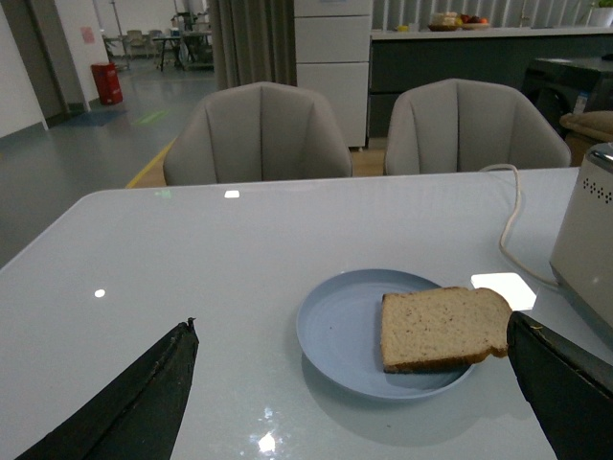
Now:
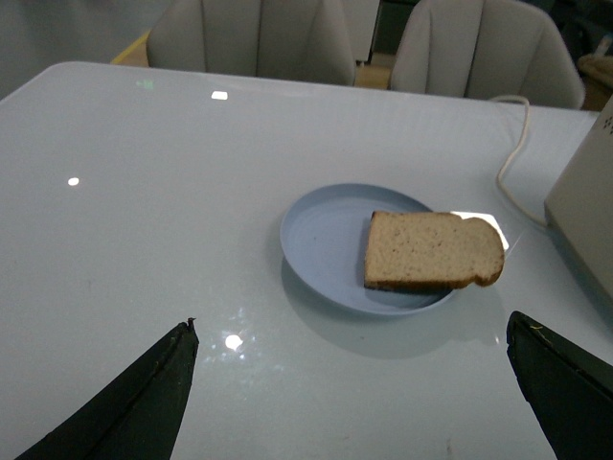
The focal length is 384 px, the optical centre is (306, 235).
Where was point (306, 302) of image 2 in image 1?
[328, 394]
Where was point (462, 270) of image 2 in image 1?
[476, 343]
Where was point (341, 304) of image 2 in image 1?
[362, 393]
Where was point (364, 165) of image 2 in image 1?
[370, 249]
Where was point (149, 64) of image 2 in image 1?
[166, 182]
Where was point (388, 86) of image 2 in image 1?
[384, 171]
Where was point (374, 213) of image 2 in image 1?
[385, 296]
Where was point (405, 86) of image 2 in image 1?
[400, 169]
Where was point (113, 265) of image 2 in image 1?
hidden
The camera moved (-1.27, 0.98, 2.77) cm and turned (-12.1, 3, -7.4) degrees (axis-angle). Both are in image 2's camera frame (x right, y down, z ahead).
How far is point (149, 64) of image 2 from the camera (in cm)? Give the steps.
In image 1: (166, 182)
Lens distortion: small
Without the rotation = (166, 182) rotated by (12.1, -3, 7.4) degrees = (148, 73)
Parallax in y = 73 - 64 = 9 px, too small to triangulate
Depth by eye ~ 87.5 cm
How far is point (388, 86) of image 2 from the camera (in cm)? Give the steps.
In image 1: (384, 171)
Lens distortion: small
Without the rotation = (384, 171) rotated by (12.1, -3, 7.4) degrees = (380, 95)
Parallax in y = 95 - 86 = 9 px, too small to triangulate
Depth by eye ~ 87.6 cm
